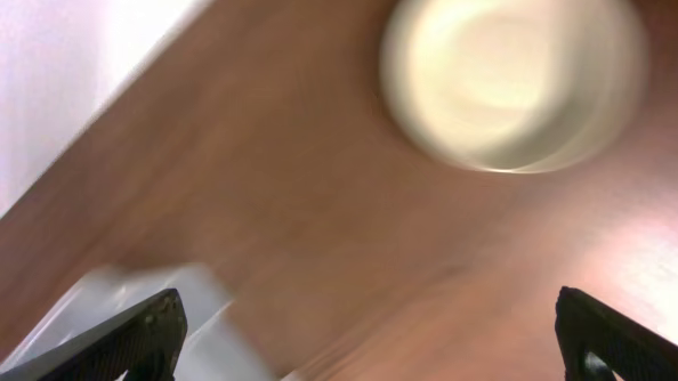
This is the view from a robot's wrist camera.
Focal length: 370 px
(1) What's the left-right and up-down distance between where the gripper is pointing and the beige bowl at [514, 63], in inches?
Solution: Right 6.1 inches, up 0.7 inches
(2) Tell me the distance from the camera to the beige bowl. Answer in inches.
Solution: 14.9 inches
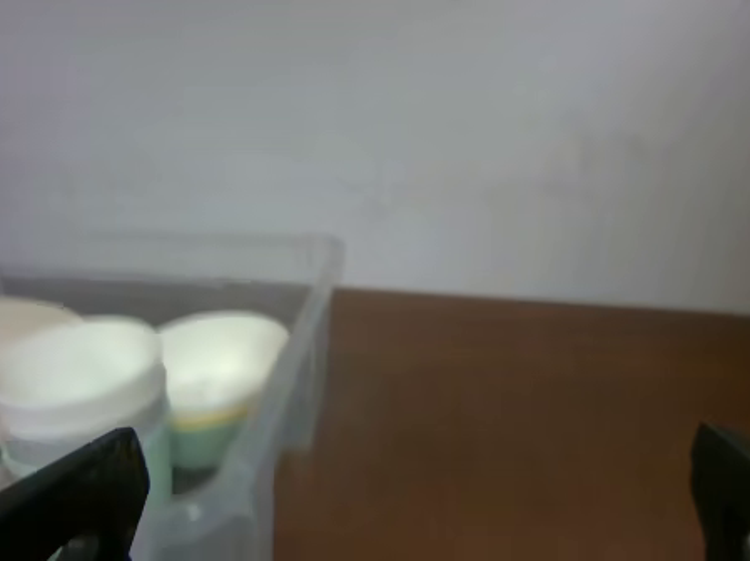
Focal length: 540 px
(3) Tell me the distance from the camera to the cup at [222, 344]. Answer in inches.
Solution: 16.4 inches
